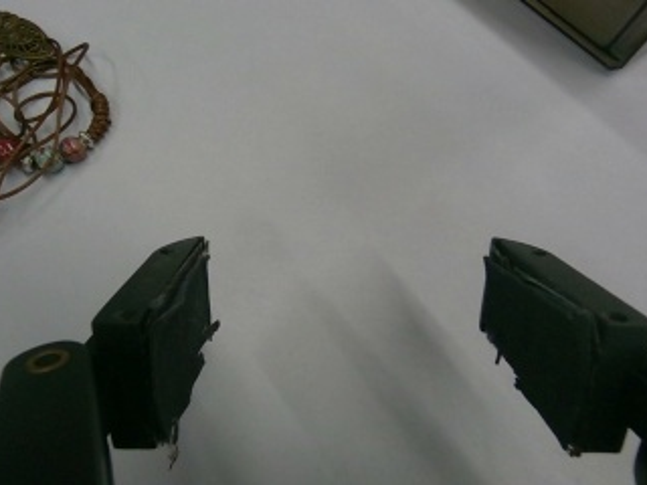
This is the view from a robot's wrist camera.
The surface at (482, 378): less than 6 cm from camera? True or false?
false
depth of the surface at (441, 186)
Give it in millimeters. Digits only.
148
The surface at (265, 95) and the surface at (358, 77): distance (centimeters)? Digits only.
3.6
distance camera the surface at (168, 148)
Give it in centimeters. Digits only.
14.7
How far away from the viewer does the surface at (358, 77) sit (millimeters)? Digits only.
165
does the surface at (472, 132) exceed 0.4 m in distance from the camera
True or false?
false
